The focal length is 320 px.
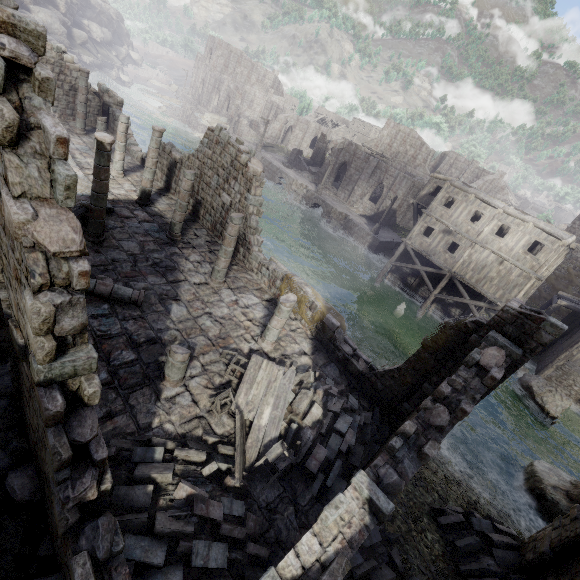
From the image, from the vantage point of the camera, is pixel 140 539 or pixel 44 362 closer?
pixel 44 362

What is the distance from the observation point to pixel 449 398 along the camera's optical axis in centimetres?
778

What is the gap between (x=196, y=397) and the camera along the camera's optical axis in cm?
882

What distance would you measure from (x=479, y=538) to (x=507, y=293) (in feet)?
60.6

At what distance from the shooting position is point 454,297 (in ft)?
86.0

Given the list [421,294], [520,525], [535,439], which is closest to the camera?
[520,525]

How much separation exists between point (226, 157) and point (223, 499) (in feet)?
47.2

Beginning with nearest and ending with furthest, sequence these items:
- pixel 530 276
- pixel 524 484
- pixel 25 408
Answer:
pixel 25 408 → pixel 524 484 → pixel 530 276

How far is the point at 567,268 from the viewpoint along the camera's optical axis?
34.5 meters

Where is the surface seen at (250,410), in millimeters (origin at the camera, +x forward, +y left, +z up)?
(8803, 1102, -3315)

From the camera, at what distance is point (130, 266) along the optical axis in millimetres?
12181

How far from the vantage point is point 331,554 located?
17.2ft

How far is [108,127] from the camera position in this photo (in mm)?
24270

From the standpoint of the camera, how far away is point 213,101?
65.6 meters

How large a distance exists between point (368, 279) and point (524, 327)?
72.7 ft

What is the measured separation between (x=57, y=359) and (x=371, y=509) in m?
5.89

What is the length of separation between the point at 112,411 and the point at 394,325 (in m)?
21.3

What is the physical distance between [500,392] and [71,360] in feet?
85.4

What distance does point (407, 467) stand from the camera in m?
7.05

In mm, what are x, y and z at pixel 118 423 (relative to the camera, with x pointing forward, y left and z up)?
(7357, 4012, -3108)

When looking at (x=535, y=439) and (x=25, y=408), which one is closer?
(x=25, y=408)

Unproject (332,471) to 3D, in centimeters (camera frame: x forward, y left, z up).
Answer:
(838, -110, -472)

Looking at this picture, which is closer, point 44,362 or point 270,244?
point 44,362
